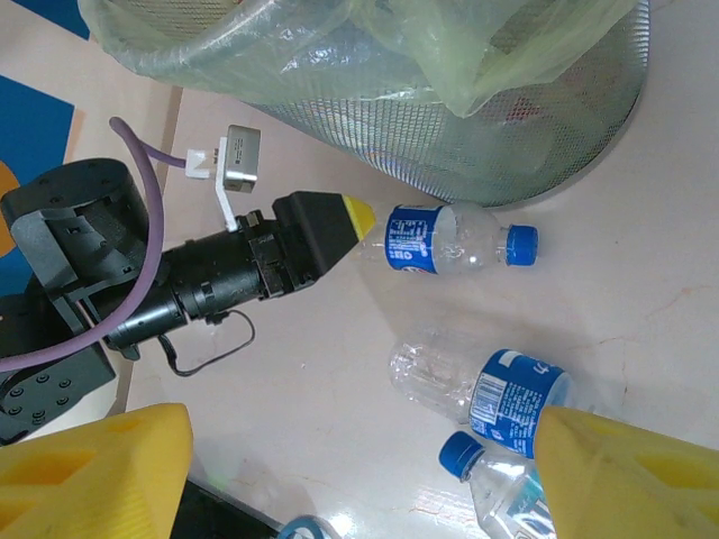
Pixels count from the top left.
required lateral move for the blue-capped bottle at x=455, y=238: Right.
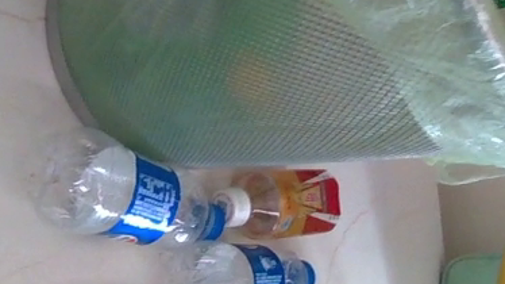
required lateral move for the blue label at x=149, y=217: Left.
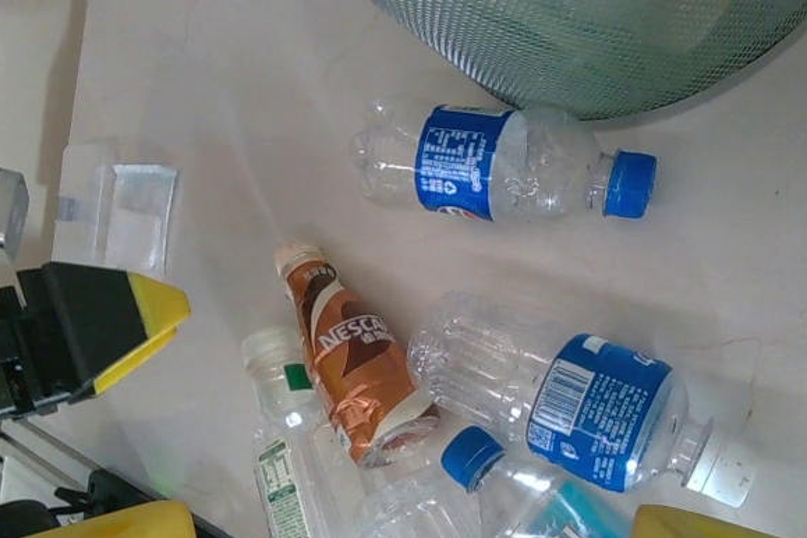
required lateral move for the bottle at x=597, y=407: Right.
